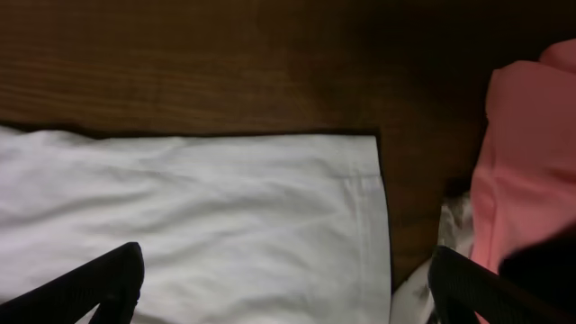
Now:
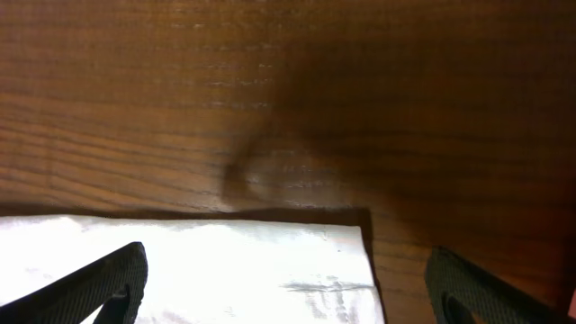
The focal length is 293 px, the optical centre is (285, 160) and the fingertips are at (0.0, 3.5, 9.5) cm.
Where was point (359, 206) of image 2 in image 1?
[374, 123]
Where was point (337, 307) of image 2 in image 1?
[358, 188]
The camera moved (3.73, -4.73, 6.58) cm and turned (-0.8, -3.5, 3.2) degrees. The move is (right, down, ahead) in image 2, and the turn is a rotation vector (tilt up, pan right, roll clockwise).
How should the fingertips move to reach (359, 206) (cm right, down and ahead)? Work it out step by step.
In image 1: (374, 123)
Lens distortion: small
Corrected for the turn = (374, 123) rotated by (0.8, 3.5, -3.2) degrees = (392, 112)
Disparity in y = 112 − 206 = -94 px
Pixels from centre = 112 − 160 = -48 px
Depth = (focal length × move down − pixels from centre × move ahead) / disparity = (293 × (-4.73) − (-48) × 6.58) / (-94) = (-1385.89 − (-315.84)) / (-94) = -1070.05 / (-94) = 11.4 cm
Right of the camera = (x − centre x) × depth / focal length = (359 − 285) × 11.4 / 293 = 2.9 cm
Down from the camera = (y − centre y) × depth / focal length = (206 − 160) × 11.4 / 293 = 1.8 cm
Offset = (right, down, depth) − fingertips = (2.9, 1.8, 11.4) − (0.0, 3.5, 9.5) = (2.9, -1.7, 1.9) cm
Between the fingers? no
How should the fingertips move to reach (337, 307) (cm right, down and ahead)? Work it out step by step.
In image 1: (358, 188)
Lens distortion: small
Corrected for the turn = (358, 188) rotated by (0.8, 3.5, -3.2) degrees = (379, 180)
Disparity in y = 180 − 307 = -127 px
Pixels from centre = 180 − 160 = 20 px
Depth = (focal length × move down − pixels from centre × move ahead) / disparity = (293 × (-4.73) − 20 × 6.58) / (-127) = (-1385.89 − 131.6) / (-127) = -1517.49 / (-127) = 11.9 cm
Right of the camera = (x − centre x) × depth / focal length = (337 − 285) × 11.9 / 293 = 2.1 cm
Down from the camera = (y − centre y) × depth / focal length = (307 − 160) × 11.9 / 293 = 6.0 cm
Offset = (right, down, depth) − fingertips = (2.1, 6.0, 11.9) − (0.0, 3.5, 9.5) = (2.1, 2.5, 2.4) cm
Between the fingers? no
